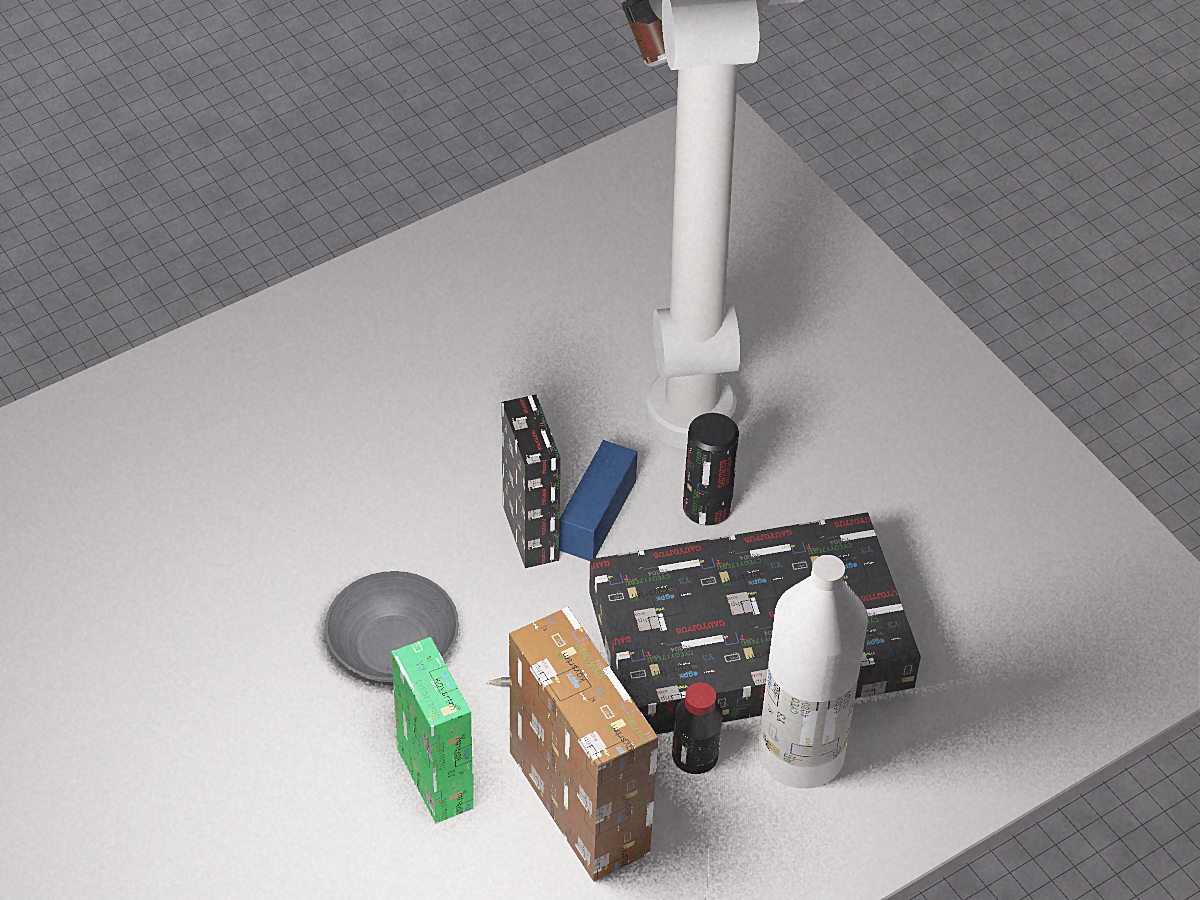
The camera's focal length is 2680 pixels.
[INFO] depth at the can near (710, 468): 2.81 m
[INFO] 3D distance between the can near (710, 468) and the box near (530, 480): 0.20 m
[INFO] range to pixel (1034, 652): 2.79 m
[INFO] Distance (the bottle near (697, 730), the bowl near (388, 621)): 0.37 m
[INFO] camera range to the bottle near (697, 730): 2.63 m
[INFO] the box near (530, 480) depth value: 2.73 m
